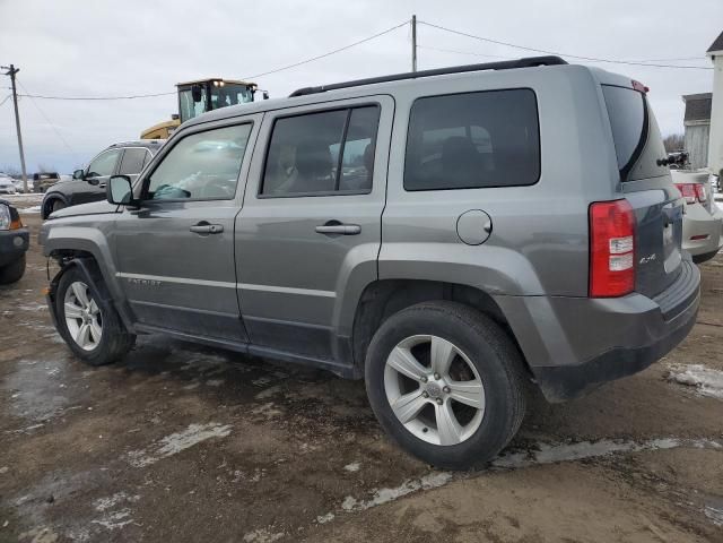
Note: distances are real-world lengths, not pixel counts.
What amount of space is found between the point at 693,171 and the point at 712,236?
80 centimetres

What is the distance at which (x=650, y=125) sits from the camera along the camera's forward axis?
117 inches

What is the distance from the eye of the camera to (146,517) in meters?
2.52

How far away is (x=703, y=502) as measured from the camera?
8.07ft

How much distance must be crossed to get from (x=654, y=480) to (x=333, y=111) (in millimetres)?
2497

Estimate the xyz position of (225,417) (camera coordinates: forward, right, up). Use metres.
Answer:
(3.50, -0.85, -0.91)

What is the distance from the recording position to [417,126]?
285 cm

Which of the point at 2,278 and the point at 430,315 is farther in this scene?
the point at 2,278

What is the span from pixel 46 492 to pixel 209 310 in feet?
4.45

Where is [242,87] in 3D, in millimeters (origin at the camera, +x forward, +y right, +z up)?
(14508, -3082, 4747)

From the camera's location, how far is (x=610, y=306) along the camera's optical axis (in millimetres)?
2352

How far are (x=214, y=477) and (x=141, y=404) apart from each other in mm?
1229

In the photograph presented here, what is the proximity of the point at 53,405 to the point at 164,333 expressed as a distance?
2.81 feet

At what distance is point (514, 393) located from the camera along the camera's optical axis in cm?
254

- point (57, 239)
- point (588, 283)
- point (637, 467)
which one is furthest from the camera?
point (57, 239)

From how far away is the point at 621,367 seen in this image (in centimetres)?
244

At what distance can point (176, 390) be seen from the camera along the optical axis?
13.1 ft

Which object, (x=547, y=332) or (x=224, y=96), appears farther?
(x=224, y=96)

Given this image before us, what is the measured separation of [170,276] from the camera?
384 cm

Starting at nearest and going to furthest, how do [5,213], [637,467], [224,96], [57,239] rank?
[637,467]
[57,239]
[5,213]
[224,96]

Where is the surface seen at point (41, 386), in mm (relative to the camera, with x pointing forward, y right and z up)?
(4199, -2397, -858)

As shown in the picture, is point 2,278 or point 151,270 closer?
point 151,270

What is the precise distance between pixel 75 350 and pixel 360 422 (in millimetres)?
2713
